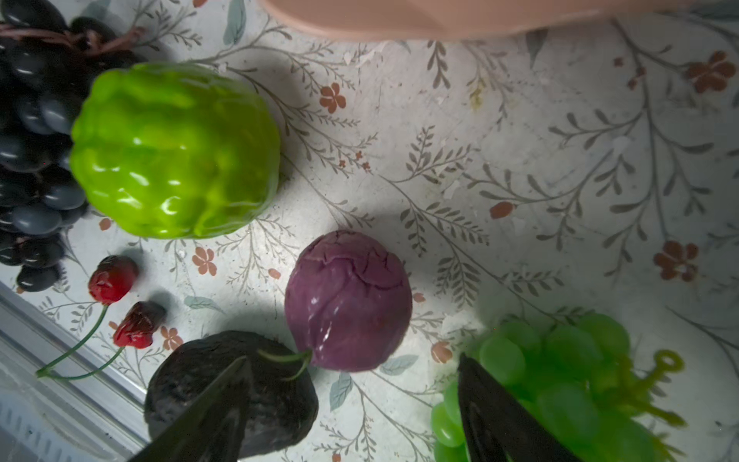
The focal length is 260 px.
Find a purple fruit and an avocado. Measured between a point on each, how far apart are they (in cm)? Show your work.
Purple fruit: pixel (347, 299), depth ≈ 10.0 cm
Avocado: pixel (280, 399), depth ≈ 12.8 cm
Difference across the image ≈ 6.4 cm
Depth difference = 12.8 - 10.0 = 2.8 cm
Total distance = √(difference across the image² + depth difference²) = √(6.4² + 2.8²) = 7.0 cm
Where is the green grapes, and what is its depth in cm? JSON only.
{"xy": [560, 380], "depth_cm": 10.2}
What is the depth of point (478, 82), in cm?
12.4
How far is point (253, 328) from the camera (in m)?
0.17
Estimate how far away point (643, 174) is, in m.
0.12
